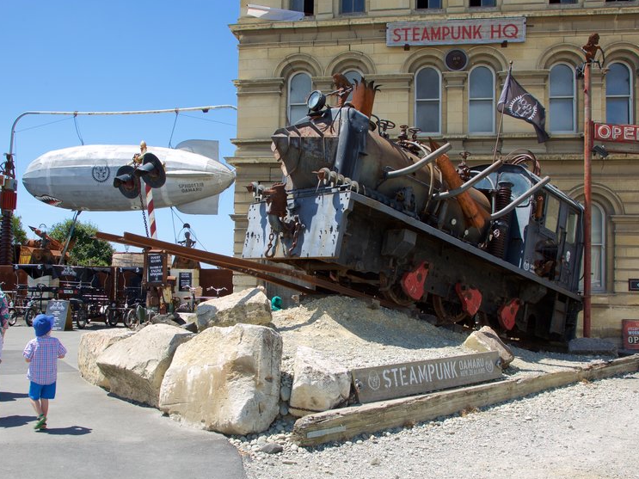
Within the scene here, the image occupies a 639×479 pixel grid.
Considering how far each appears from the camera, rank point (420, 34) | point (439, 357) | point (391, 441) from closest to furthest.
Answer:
1. point (391, 441)
2. point (439, 357)
3. point (420, 34)

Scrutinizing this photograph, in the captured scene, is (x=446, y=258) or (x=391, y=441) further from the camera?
(x=446, y=258)

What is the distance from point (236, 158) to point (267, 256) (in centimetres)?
1034

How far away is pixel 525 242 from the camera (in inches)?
473

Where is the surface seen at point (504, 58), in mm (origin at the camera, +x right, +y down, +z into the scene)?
(5428, -5302, 19352)

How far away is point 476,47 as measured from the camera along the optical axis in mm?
19610

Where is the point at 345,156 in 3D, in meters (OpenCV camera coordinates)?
(0.38, -1.21, 9.61)

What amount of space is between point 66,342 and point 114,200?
17.7 metres

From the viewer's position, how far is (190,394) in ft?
22.1

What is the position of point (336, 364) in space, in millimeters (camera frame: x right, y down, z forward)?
(179, 1301, 6842)

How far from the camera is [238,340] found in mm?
6538

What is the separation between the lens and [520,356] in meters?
10.9

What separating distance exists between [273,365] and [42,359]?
2.28 metres

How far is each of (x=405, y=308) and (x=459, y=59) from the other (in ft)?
37.5

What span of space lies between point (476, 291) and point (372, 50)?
35.6 ft

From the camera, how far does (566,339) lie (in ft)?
46.8

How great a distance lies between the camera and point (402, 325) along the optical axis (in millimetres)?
9738

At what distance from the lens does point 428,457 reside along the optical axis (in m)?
6.05

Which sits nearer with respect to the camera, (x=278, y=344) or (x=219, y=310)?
(x=278, y=344)

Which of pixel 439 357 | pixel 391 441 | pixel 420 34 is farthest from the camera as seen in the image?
pixel 420 34

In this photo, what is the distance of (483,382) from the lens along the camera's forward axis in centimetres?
852

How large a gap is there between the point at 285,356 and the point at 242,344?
3.73 feet

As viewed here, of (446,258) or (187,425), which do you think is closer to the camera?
(187,425)
